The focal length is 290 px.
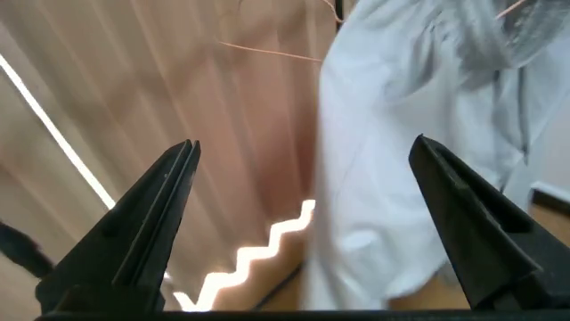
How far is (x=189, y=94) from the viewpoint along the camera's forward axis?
690 mm

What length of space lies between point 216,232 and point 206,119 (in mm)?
392

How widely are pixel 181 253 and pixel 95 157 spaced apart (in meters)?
0.407

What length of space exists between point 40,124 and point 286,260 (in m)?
0.937

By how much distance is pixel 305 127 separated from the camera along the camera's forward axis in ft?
3.308

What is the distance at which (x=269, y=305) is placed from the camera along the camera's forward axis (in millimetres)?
1063

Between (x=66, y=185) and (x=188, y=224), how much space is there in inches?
13.39

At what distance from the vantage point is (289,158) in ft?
3.347

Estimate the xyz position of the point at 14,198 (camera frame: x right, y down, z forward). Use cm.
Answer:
(-51.8, 7.5, 54.8)

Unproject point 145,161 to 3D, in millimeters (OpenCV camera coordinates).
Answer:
(-329, 5, 684)

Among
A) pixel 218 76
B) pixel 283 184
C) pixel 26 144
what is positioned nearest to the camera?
pixel 26 144

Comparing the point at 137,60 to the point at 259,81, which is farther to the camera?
the point at 259,81

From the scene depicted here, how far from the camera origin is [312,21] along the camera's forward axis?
2.753 ft

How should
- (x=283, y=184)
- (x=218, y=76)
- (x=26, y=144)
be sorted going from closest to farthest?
(x=26, y=144) → (x=218, y=76) → (x=283, y=184)

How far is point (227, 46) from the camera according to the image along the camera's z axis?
2.319 feet

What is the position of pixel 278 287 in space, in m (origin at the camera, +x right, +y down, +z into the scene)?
(-0.022, 0.493, 1.110)

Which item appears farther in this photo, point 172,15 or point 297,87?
point 297,87

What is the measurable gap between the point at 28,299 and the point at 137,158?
39.6 centimetres

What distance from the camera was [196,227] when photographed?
2.872ft

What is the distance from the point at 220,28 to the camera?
0.675 m

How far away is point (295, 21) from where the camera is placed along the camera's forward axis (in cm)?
80.3

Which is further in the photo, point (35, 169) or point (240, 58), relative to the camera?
point (240, 58)

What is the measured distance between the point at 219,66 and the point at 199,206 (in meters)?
0.405
